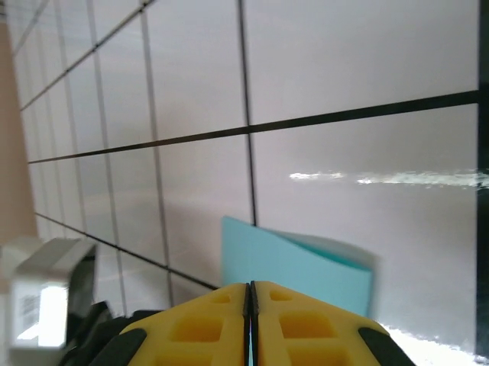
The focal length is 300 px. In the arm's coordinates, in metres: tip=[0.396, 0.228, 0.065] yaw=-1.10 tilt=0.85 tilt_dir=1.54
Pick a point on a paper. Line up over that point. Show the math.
Paper: pixel (294, 271)
Going straight down, the gripper lands at: (339, 254)
Error right in the image ≈ -0.024 m
Error up in the image ≈ -0.014 m
Image right, in the arm's axes = (cos(yaw), sin(yaw)) = (cos(-1.10), sin(-1.10)) = (0.454, -0.891)
Image up, in the arm's axes = (-sin(yaw), cos(yaw)) = (0.891, 0.454)
Move = error right · image right + error up · image up = -0.024 · (0.454, -0.891) + (-0.014) · (0.891, 0.454) = (-0.023, 0.015) m
Goal = tip + move = (0.396, 0.228) + (-0.023, 0.015) = (0.373, 0.243) m
Distance to move = √((-0.023)² + 0.015²) = 0.027 m
Lined up before moving (within 0.02 m)? 0.027 ≥ 0.02, so no
